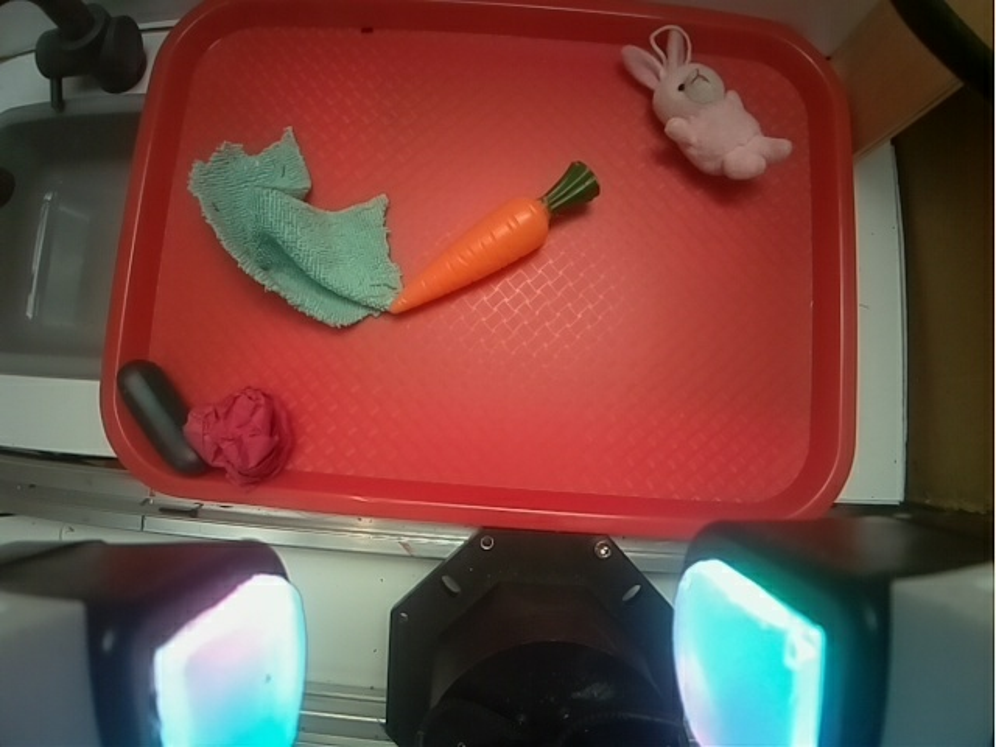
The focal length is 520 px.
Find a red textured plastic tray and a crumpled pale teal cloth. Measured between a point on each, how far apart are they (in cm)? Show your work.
Red textured plastic tray: at (623, 434), depth ≈ 28.6 cm
Crumpled pale teal cloth: at (301, 232), depth ≈ 27.2 cm
Gap across the image ≈ 20.7 cm
Depth gap = 28.6 - 27.2 = 1.4 cm
Straight-line distance = sqrt(gap across the image^2 + depth gap^2) = sqrt(20.7^2 + 1.4^2) = 20.7 cm
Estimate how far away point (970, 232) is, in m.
0.248
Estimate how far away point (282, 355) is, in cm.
29.3
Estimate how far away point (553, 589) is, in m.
0.249
